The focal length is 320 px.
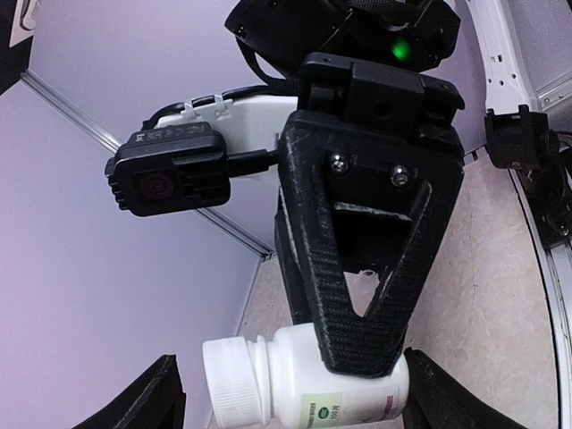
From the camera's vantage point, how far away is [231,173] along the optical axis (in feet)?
0.46

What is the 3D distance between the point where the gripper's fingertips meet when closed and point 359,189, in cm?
6.4

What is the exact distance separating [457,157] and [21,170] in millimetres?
873

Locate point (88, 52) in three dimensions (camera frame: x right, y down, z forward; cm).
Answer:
(-47.1, -38.7, 57.9)

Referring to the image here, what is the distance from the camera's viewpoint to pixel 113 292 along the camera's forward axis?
2.154ft

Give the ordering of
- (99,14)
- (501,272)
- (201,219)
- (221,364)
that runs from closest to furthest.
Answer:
(221,364), (501,272), (99,14), (201,219)

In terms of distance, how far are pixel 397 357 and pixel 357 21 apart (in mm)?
180

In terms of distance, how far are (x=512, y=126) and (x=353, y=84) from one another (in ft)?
0.99

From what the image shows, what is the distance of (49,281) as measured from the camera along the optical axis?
0.56 m

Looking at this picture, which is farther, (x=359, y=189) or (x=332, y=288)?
(x=359, y=189)

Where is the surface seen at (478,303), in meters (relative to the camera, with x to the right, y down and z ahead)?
(0.254, 0.117, 0.355)

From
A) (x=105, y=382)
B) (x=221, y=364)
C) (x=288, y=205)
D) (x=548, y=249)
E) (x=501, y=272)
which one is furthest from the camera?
(x=105, y=382)

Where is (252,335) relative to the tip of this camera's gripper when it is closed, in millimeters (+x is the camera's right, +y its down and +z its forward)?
(-86, 244, 639)

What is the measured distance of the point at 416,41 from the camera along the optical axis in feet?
0.56

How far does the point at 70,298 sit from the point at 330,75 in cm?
73.1

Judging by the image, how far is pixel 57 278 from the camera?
0.57m

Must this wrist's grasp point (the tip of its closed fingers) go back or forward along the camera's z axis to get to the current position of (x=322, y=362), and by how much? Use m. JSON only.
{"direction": "back", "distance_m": 0.022}

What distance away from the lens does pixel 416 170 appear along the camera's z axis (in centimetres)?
9.8

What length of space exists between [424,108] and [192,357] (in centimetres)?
78.6

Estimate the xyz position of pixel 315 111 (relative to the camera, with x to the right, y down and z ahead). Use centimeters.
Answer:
(1.1, -3.9, 11.5)

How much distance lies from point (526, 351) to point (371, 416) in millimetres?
335

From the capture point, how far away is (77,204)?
669 mm

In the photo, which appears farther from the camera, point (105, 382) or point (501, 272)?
point (105, 382)

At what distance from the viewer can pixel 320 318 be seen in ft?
0.25

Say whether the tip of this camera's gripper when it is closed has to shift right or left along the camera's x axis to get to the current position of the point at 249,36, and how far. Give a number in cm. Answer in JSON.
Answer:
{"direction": "left", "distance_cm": 2.3}

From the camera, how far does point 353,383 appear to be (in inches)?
2.74

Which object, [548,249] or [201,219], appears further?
[201,219]
